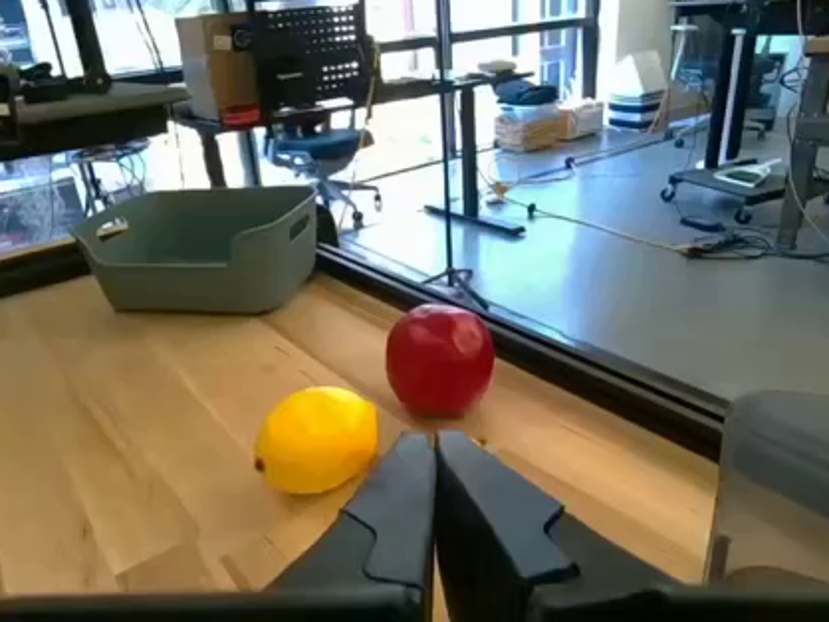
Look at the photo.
Is the red fruit at pixel x=441, y=357 inside 11cm of the manipulator's finger tips? Format: JSON
Answer:
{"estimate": false}
Should the end effector go left or right so it's aligned with the yellow fruit at pixel x=318, y=434? Format: JSON
Answer:
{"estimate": "left"}
Give me the depth of the yellow fruit at pixel x=318, y=434. Report lengths in cm. Format: JSON
Answer:
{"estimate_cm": 31.7}
